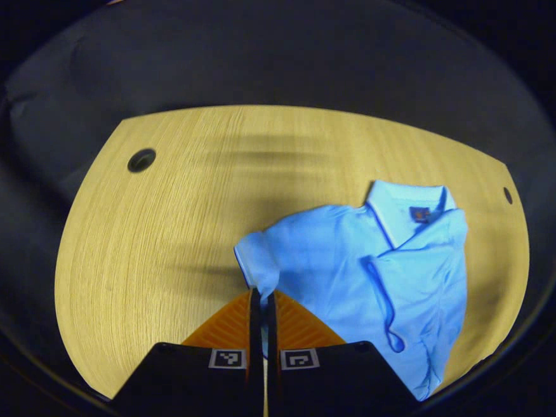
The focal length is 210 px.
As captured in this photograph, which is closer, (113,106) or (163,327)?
(163,327)

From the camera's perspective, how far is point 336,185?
0.25 metres

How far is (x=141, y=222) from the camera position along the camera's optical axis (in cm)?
22.4

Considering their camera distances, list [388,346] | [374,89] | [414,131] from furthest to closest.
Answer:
[414,131] > [374,89] > [388,346]

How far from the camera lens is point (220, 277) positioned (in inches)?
7.88

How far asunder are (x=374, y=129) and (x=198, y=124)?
1.003 ft

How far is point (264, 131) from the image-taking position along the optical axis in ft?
0.97

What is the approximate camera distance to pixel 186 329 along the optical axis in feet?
0.56

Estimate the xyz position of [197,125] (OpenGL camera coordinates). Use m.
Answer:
(-0.137, 0.163, -0.304)

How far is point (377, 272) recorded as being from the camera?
186 millimetres

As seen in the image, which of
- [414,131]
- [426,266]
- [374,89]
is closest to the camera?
[426,266]

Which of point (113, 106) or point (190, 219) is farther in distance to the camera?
point (113, 106)

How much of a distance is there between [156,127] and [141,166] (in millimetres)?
111

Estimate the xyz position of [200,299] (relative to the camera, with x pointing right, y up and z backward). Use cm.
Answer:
(-8.2, -11.2, -18.7)

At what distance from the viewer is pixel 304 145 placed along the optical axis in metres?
0.28

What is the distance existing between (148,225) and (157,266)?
0.207 ft

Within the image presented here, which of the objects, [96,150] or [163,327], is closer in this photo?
[163,327]

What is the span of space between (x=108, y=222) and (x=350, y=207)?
33.1 centimetres

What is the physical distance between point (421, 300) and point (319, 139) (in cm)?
28.6

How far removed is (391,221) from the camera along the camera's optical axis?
8.37 inches

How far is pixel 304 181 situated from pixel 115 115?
458mm

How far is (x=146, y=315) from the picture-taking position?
0.17 meters

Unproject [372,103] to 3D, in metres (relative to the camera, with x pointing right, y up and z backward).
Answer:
(0.172, 0.211, -0.287)
